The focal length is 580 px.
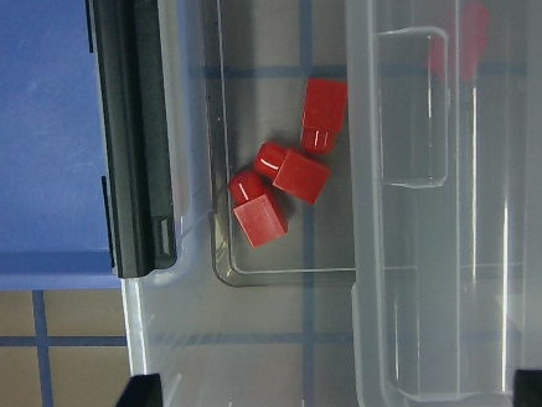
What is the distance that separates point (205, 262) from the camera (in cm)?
48.5

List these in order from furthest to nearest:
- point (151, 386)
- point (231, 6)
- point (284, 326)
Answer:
1. point (284, 326)
2. point (231, 6)
3. point (151, 386)

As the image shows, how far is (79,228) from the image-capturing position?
19.65 inches

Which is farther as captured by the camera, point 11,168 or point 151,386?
point 11,168

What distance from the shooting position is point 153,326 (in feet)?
1.13

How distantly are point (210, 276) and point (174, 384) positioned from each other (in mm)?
136

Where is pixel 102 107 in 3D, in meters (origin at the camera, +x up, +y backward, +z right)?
(0.050, -0.302, -0.088)

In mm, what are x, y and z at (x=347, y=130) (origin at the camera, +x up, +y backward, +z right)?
(60, -467, 63)

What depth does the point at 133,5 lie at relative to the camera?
0.29 metres

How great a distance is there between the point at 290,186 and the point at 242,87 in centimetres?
9.0

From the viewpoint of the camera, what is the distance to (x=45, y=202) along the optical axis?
1.621 ft

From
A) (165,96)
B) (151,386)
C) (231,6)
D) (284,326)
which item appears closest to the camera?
(151,386)

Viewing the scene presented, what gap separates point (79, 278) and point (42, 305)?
0.188ft

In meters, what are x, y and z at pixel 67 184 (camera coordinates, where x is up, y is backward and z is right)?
(0.016, -0.490, -0.171)

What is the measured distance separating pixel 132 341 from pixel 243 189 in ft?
0.54

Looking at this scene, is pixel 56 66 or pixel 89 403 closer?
pixel 56 66

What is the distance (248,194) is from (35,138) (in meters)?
0.18

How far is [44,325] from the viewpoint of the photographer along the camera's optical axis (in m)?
0.52

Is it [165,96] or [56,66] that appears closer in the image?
[165,96]

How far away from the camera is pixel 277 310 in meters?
0.51

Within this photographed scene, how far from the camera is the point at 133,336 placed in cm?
33.4

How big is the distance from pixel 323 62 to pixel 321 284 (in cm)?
18.9

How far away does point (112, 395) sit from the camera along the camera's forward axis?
1.768ft
